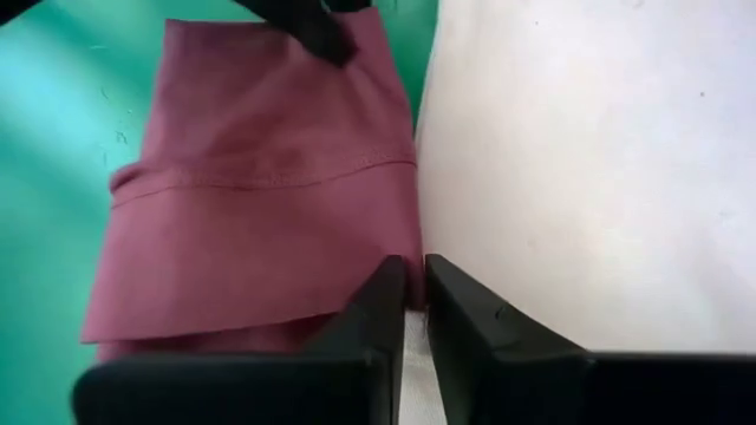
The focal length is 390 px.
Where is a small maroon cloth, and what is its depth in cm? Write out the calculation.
Pixel: (264, 213)
Opposite edges: (112, 191), (415, 173)
Size in pixels = sqrt((415 - 112)^2 + (191 - 173)^2) = 304 px
Physical size ≈ 11.4 cm
Distance = focal length * physical size / size in pixels = 390 * 11.4 / 304 = 14.6 cm
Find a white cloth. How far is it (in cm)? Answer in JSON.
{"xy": [586, 131], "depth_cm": 13.4}
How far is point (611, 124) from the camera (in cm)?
13.2
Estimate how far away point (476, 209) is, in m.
0.137
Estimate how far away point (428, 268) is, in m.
0.101
